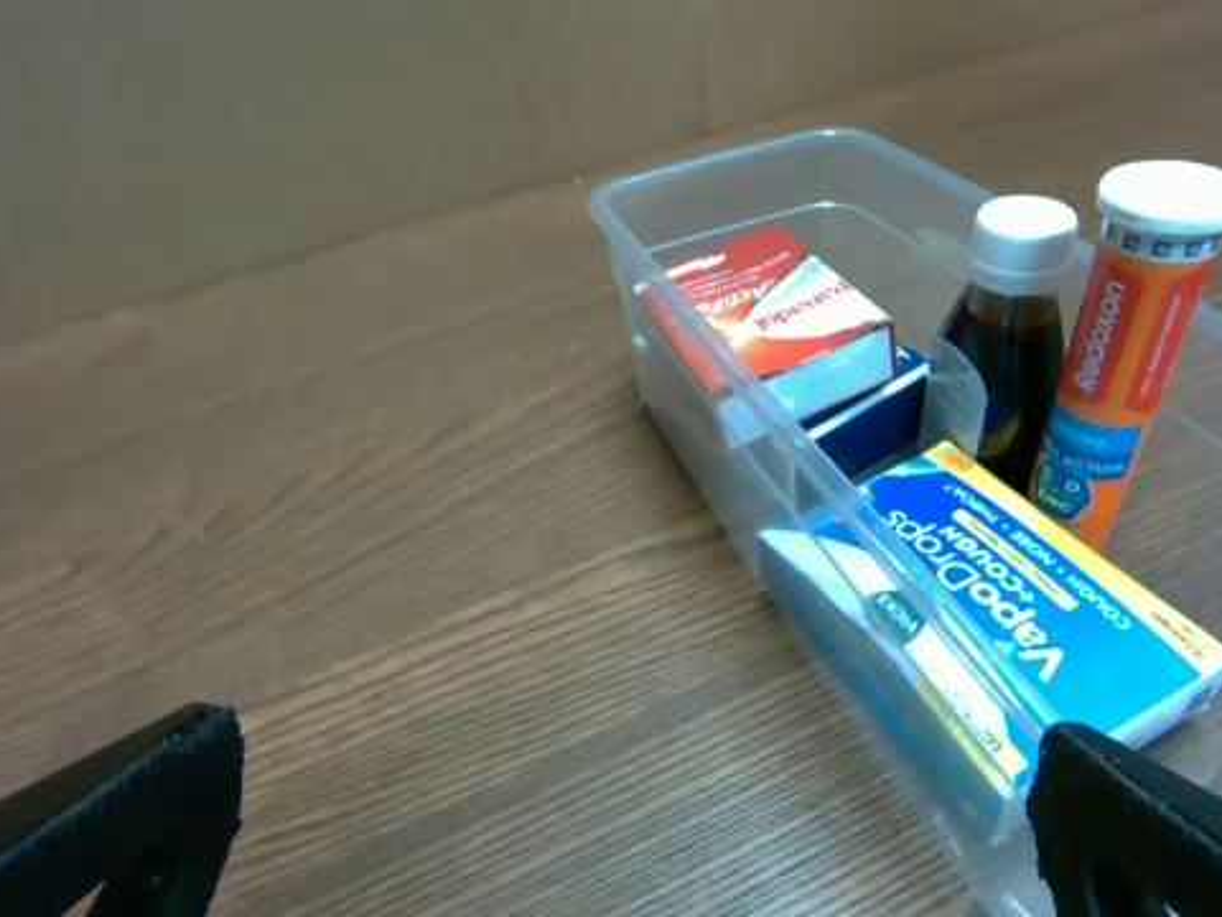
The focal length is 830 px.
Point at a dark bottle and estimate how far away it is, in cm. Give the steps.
Position in the image: (996, 357)
Edge pixels: (975, 451), (1038, 197)
Size in pixels = sqrt((1038 - 975)^2 + (451 - 197)^2) = 262 px
Actual size ≈ 8.5 cm
Distance from the camera = focal length * actual size / size in pixels = 830 * 8.5 / 262 = 26.9 cm
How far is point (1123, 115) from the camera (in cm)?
59.4
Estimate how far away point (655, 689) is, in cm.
27.4
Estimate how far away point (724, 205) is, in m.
0.361
